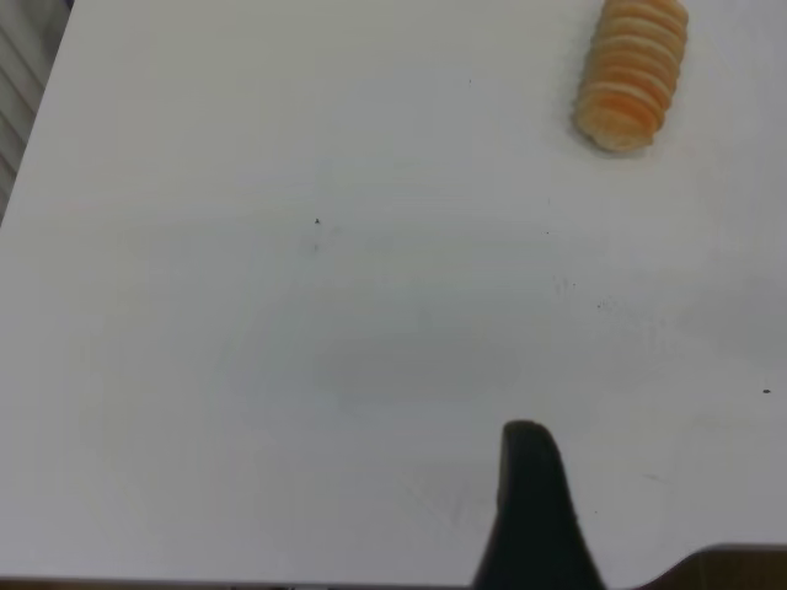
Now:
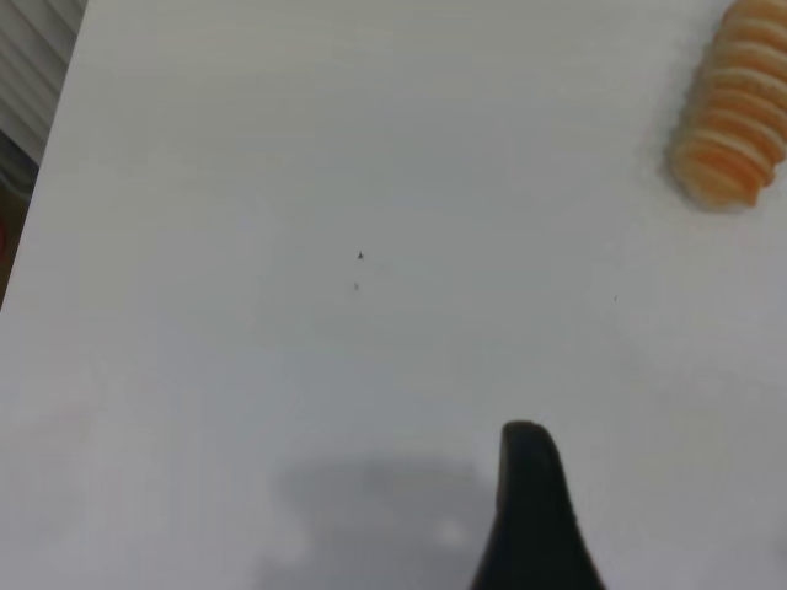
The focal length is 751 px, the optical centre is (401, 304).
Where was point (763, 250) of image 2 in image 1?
[667, 182]
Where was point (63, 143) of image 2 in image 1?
[34, 157]
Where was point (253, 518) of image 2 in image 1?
[234, 457]
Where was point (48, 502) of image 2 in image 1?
[24, 468]
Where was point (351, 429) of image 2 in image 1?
[322, 367]
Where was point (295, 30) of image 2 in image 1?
[243, 54]
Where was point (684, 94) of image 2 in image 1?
[580, 73]
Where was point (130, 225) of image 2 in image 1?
[100, 217]
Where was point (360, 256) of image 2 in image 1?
[319, 220]
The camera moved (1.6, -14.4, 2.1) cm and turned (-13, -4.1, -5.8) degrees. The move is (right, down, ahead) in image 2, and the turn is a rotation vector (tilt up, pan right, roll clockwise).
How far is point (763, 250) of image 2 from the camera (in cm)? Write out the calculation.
Match in image 1: (667, 182)
Lens distortion: small
Corrected for the turn = (667, 182) rotated by (13, 4.1, 5.8) degrees = (770, 25)
Parallax in y = 25 - 250 = -225 px
Pixels from centre = 25 - 304 = -279 px
Depth = (focal length * move down - pixels from centre * move ahead) / parallax = (751 * (-14.4) - (-279) * 2.1) / (-225) = (-10814.4 - (-585.9)) / (-225) = -10228.5 / (-225) = 45.5 cm
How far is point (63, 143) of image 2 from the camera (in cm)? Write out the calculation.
Match in image 1: (34, 157)
Lens distortion: small
Corrected for the turn = (34, 157) rotated by (13, 4.1, 5.8) degrees = (99, -60)
Parallax in y = -60 - 143 = -203 px
Pixels from centre = -60 - 304 = -364 px
Depth = (focal length * move down - pixels from centre * move ahead) / parallax = (751 * (-14.4) - (-364) * 2.1) / (-203) = (-10814.4 - (-764.4)) / (-203) = -10050 / (-203) = 49.5 cm
